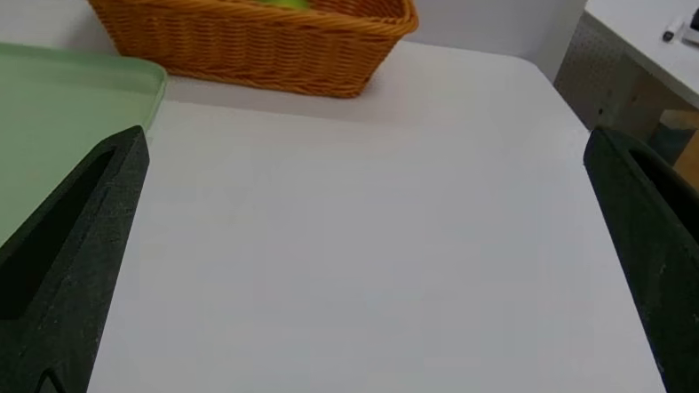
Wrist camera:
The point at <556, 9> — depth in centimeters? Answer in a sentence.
I'd say 67.2 cm.
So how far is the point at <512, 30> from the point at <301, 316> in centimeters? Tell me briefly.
approx 50.0 cm
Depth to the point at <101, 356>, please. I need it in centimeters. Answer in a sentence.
Its depth is about 27.1 cm.
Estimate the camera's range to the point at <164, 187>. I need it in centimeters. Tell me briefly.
Roughly 38.0 cm from the viewpoint.
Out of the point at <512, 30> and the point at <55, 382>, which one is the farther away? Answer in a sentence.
The point at <512, 30> lies farther out.
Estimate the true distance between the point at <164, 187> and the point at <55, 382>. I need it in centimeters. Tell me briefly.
Approximately 31.8 cm.
